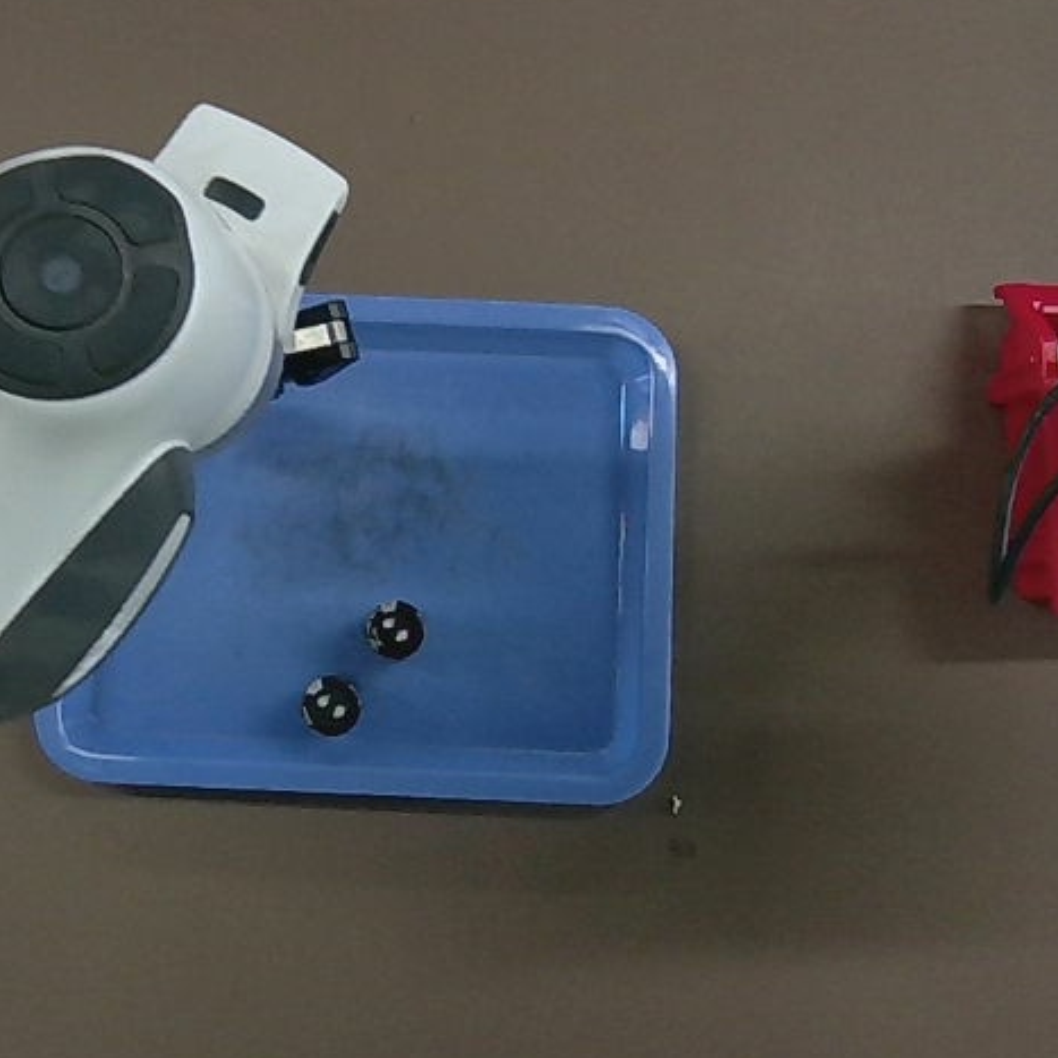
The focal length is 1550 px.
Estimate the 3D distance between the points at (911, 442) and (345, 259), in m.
0.329
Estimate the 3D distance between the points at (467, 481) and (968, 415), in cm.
27.9
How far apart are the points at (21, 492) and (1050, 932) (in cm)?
65.3
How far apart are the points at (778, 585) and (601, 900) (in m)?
0.195
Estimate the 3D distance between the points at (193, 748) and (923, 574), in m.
0.408
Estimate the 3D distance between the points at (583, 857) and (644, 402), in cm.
24.8
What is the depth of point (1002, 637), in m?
0.845
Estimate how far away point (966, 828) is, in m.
0.838
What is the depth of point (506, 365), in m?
0.860
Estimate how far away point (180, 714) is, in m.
0.841
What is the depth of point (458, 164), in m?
0.880
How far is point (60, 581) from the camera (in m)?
0.437
